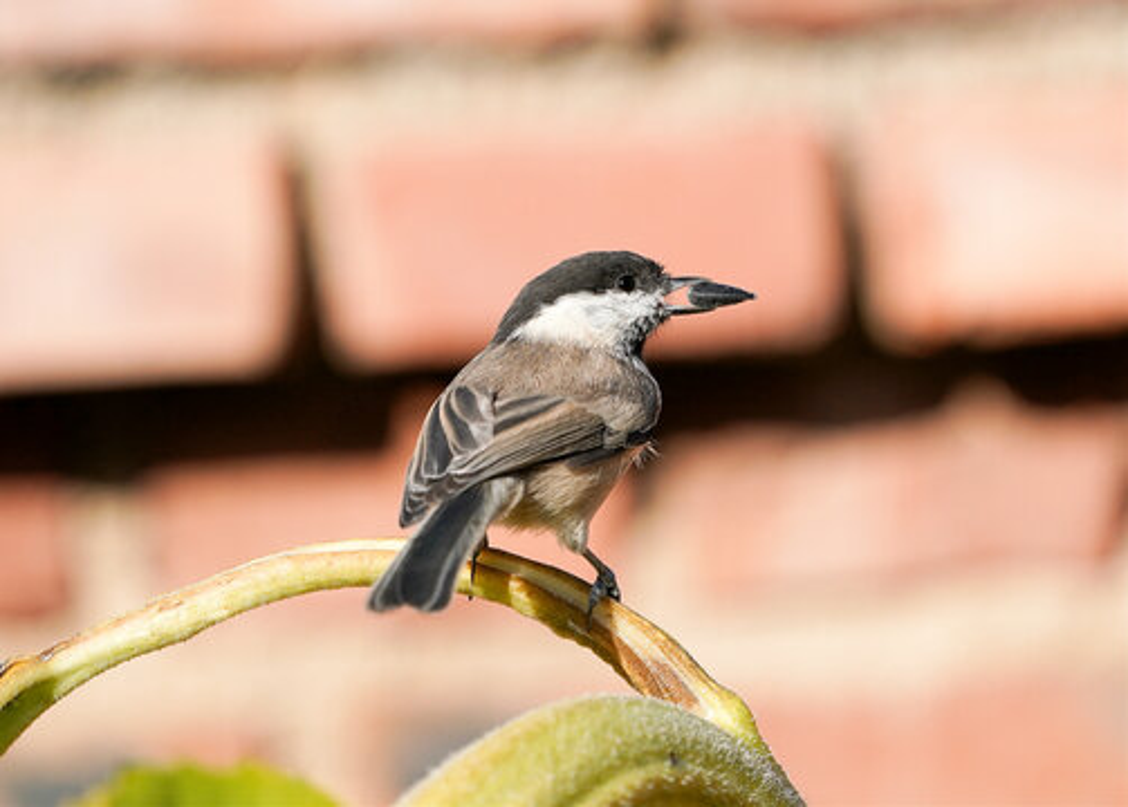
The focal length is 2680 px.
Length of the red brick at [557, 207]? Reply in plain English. Maybe 20.5 cm.
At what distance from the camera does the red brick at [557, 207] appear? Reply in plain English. It's about 107.3 cm away.
